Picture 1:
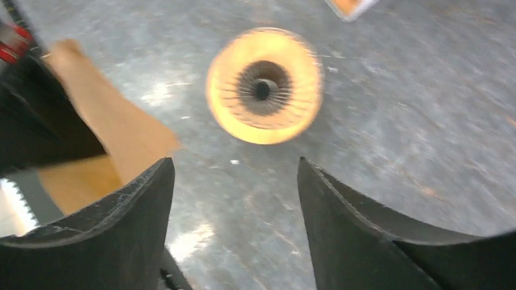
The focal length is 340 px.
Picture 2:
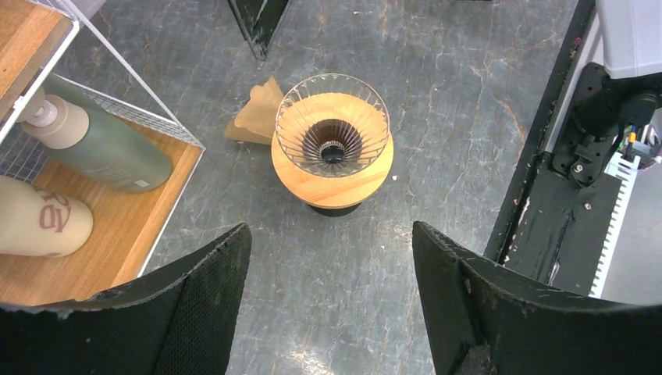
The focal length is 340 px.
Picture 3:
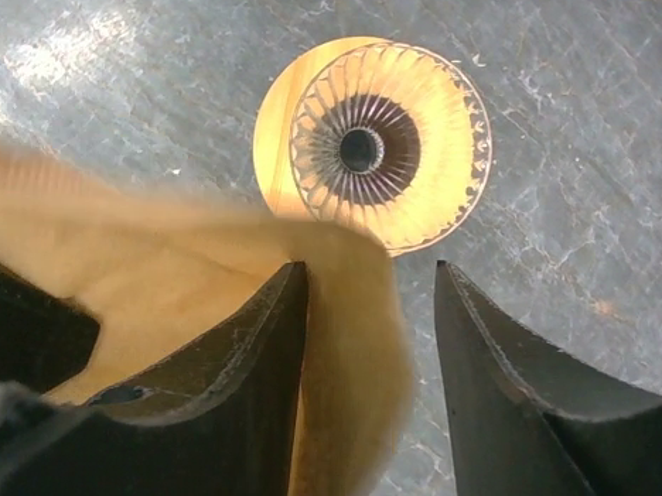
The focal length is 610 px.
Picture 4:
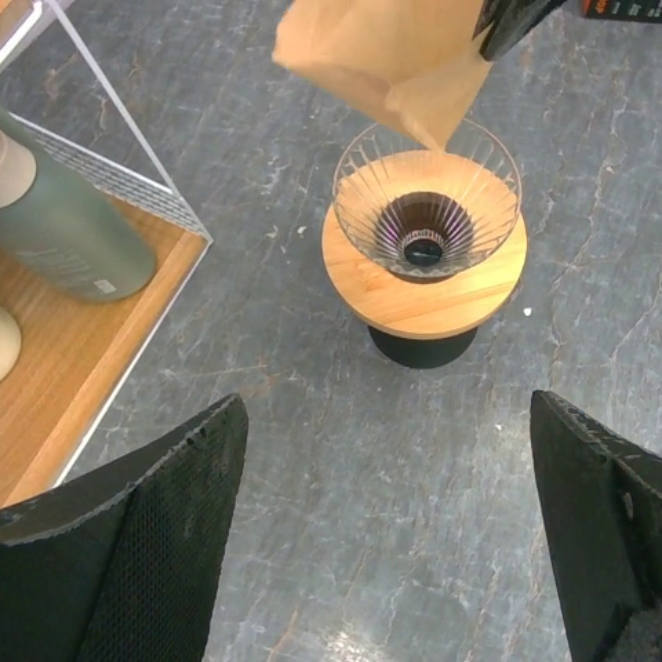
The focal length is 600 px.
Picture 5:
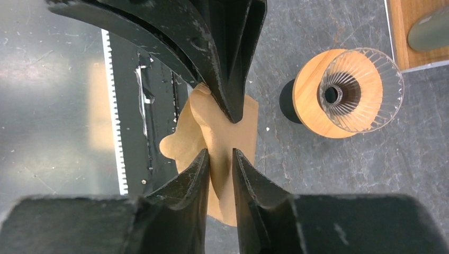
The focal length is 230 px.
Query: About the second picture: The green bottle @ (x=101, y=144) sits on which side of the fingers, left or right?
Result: Left, that's it.
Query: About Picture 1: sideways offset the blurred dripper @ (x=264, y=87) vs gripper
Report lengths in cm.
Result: 3.1 cm to the right or so.
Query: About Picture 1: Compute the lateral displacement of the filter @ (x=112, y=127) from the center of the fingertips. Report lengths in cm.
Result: For the filter @ (x=112, y=127): 7.3 cm to the left.
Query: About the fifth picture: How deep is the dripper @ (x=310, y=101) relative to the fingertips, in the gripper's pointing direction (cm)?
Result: That'd be 14.0 cm.
